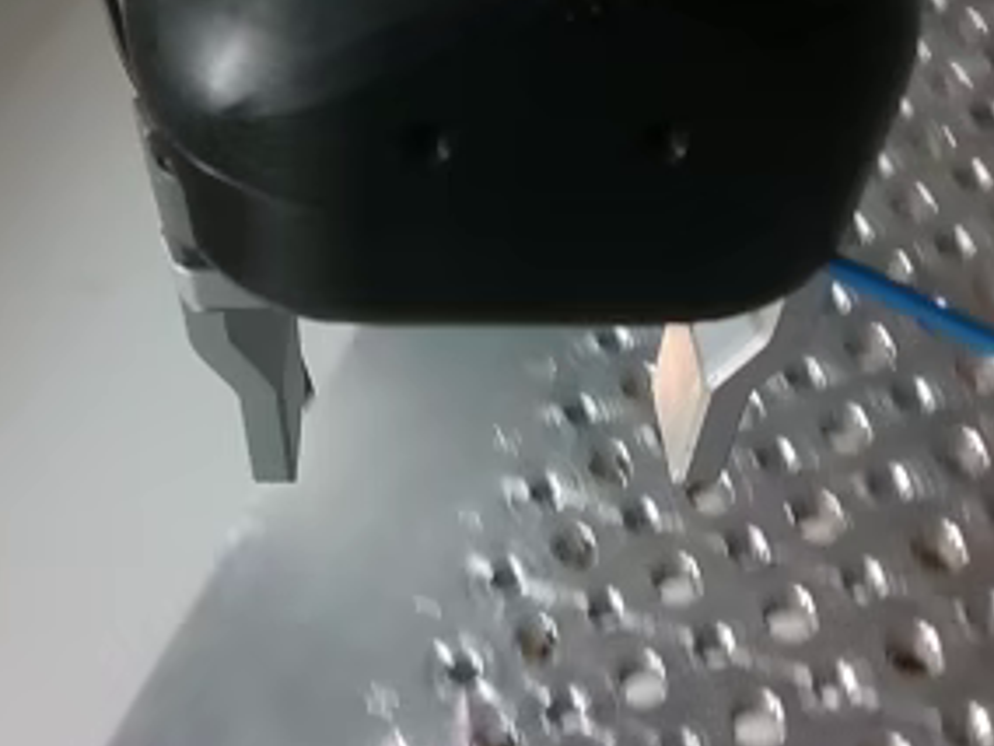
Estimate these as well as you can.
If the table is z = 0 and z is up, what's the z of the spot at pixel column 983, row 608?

It's 0.0 cm up.

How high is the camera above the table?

The camera is at 18.6 cm.

